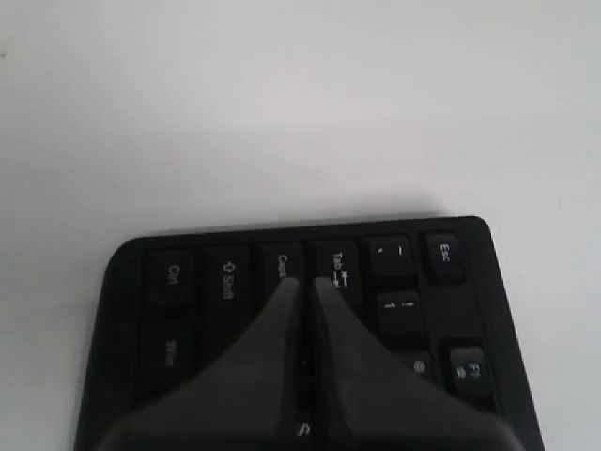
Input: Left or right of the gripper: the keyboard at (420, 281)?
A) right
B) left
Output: A
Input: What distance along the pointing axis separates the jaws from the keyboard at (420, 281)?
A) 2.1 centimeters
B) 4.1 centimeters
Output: B
